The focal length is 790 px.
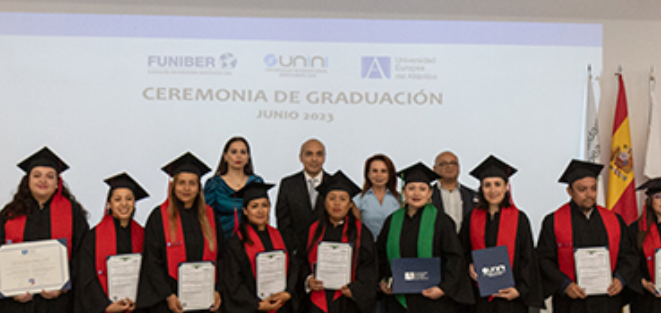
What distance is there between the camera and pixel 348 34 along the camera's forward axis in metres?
6.91

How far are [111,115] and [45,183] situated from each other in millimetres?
2315

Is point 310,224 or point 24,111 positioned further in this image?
point 24,111

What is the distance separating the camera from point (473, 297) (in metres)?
4.59

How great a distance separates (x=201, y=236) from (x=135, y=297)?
0.51 metres

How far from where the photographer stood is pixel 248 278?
14.9 ft

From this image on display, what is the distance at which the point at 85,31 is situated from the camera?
22.1ft

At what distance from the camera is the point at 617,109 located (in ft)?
22.8

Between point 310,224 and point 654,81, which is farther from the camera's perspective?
point 654,81

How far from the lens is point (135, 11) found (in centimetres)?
678

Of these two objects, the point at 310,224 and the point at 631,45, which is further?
the point at 631,45

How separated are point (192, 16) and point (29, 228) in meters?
2.89

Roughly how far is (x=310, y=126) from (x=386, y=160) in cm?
188

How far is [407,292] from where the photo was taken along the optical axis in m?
4.55

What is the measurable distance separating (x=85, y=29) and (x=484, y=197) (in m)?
3.84

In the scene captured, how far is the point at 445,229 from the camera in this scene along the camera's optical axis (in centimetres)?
462

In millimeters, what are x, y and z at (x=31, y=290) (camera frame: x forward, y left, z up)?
(4378, 1664, -750)

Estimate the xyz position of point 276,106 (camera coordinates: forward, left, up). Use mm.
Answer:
(6804, 457, 424)

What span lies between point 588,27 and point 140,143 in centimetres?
406

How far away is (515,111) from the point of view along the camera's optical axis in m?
6.97

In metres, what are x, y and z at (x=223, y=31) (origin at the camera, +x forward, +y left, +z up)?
(6.82, 0.91, 1.06)
